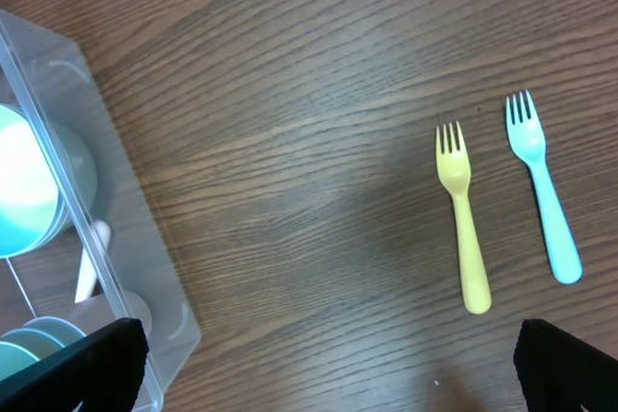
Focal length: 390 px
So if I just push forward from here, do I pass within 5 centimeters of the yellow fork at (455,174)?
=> nope
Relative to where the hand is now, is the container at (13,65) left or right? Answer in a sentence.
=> The container at (13,65) lies to the gripper's left.
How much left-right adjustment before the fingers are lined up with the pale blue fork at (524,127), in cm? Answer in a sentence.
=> The TCP must translate sideways to align with the pale blue fork at (524,127), by 15 centimeters to the right.
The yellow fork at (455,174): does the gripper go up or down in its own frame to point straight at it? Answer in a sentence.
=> To aim directly at the yellow fork at (455,174), the end effector must shift, in its own frame, down.
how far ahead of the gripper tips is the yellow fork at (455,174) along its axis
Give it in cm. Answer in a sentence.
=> Only counting the approach direction, the yellow fork at (455,174) is forward of the fingertip plane by 22 centimeters.
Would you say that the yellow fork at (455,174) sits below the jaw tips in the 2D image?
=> Nope.
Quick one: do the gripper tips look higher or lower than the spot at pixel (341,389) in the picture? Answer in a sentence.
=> In the picture, the gripper tips appear higher than the spot at pixel (341,389).
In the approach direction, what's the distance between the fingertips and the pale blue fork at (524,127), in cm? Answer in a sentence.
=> The approach-axis offset between the TCP and the pale blue fork at (524,127) is 22 centimeters.
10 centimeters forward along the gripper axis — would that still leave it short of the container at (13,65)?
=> yep
